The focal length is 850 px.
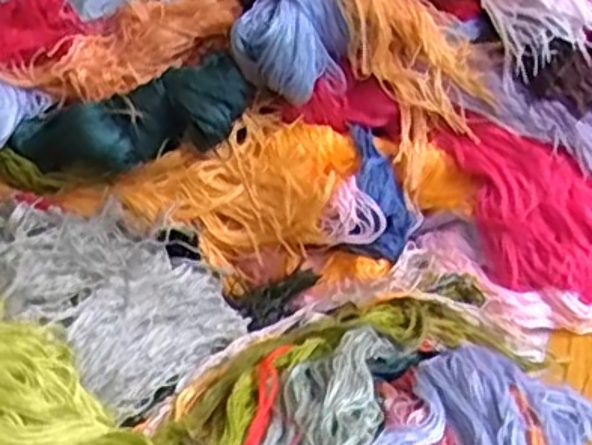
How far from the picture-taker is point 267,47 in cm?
70.1

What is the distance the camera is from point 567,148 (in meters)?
0.715

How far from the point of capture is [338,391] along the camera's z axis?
0.523 metres

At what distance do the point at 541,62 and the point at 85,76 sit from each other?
391 mm

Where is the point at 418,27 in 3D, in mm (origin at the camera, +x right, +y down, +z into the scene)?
(104, -165, 716)

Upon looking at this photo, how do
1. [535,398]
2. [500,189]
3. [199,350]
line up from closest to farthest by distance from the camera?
[535,398]
[199,350]
[500,189]

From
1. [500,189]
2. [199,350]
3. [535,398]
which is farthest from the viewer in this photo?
[500,189]

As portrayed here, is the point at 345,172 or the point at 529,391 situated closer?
the point at 529,391

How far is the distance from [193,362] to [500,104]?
33.9 centimetres

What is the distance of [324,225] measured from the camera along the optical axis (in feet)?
2.293

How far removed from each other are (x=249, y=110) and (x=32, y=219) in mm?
207

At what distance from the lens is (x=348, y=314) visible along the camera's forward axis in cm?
61.3

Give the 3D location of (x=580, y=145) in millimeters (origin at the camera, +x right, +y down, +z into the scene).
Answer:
(248, -67, 729)

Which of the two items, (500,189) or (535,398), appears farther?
(500,189)

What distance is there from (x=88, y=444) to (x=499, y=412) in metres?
0.236

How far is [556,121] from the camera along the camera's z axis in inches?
28.48

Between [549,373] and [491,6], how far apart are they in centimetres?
32.9

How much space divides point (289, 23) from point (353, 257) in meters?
0.200

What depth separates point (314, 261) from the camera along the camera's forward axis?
28.13 inches

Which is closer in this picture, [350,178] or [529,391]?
[529,391]

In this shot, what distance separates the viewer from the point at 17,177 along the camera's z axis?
72.4 centimetres

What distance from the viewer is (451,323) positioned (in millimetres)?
627

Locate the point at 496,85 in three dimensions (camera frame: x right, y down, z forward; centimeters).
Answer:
(17.3, -11.8, 72.5)
